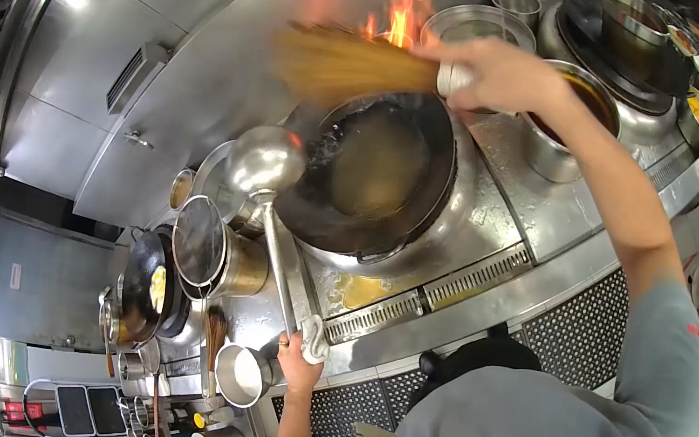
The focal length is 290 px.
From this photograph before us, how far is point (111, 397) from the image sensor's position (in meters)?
1.021

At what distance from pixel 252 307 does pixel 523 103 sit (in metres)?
0.840

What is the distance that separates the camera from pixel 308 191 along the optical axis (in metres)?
0.702

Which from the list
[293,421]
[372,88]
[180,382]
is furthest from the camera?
[180,382]

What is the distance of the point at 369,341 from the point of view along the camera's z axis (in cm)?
60.5

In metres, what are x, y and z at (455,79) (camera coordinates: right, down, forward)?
(0.112, -0.146, 0.259)

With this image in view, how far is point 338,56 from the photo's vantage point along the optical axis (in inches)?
11.53

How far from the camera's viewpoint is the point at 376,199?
0.641 m

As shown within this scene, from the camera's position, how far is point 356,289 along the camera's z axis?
72.7cm

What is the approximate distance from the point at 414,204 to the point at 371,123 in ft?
0.823

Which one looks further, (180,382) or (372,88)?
(180,382)

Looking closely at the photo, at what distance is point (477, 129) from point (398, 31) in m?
0.314

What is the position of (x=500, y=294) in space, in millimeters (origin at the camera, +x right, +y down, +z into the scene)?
(324, 153, 533)

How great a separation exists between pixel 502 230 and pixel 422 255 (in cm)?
20.6

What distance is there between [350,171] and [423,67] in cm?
41.6

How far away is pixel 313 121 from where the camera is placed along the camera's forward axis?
674mm

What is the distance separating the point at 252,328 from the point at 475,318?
24.79 inches

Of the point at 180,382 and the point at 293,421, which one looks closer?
the point at 293,421

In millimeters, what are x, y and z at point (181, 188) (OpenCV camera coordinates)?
(-684, -138, 1028)

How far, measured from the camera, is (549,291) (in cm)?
48.2

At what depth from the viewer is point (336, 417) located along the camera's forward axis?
1.258m

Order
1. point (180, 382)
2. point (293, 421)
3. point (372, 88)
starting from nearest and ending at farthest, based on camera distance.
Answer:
point (372, 88) → point (293, 421) → point (180, 382)
